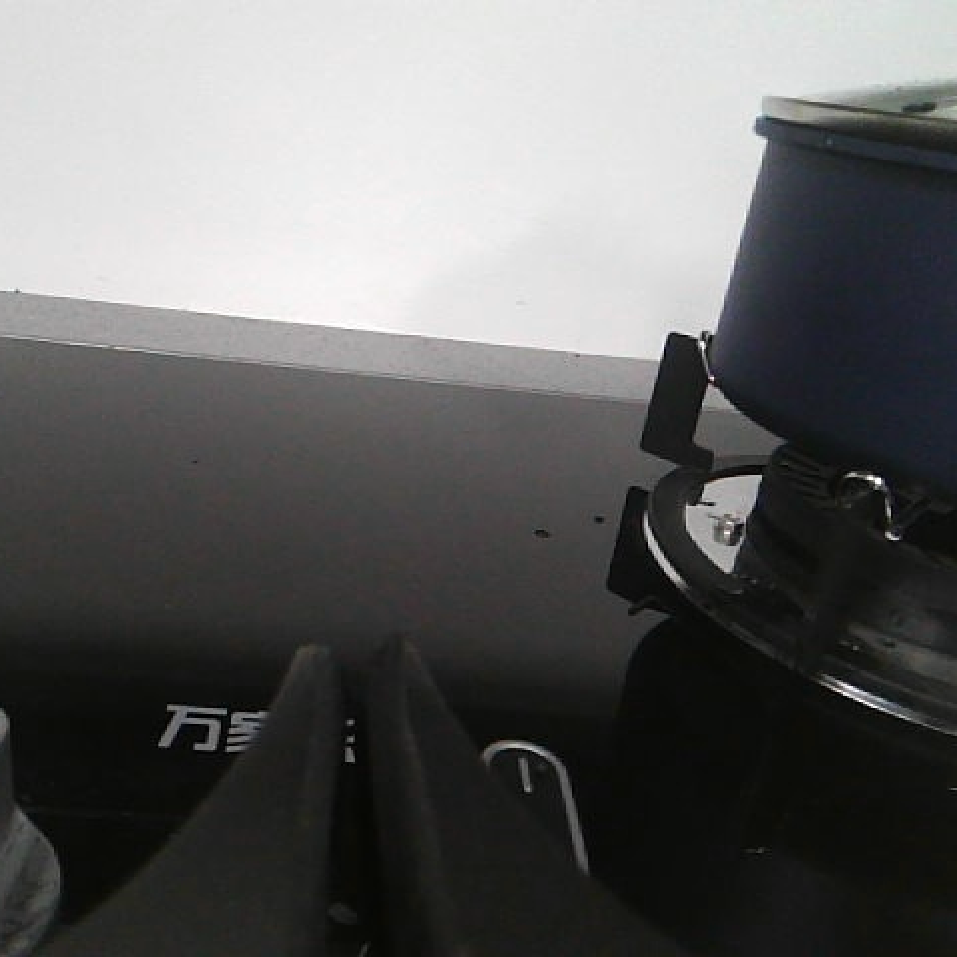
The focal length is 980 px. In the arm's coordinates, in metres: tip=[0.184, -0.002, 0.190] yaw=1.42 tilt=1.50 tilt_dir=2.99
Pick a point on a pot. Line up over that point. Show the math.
Pot: at (876, 300)
Where the gripper would land: below the picture
Offset right in the picture ~ 0.134 m
Offset up in the picture ~ 0.153 m
Picture right, in the arm's axes = (cos(yaw), sin(yaw)) = (cos(1.42), sin(1.42)) = (0.150, 0.989)
Picture up, in the arm's axes = (-sin(yaw), cos(yaw)) = (-0.989, 0.150)
Move = offset right * picture right + offset up * picture up = 0.134 * (0.150, 0.989) + 0.153 * (-0.989, 0.150) = (-0.131, 0.155) m
Target = tip + move = (0.184, -0.002) + (-0.131, 0.155) = (0.053, 0.153) m
Distance to move = sqrt((-0.131)**2 + 0.155**2) = 0.203 m
Lined up before moving (within 0.02 m)? 0.203 >= 0.02, so no
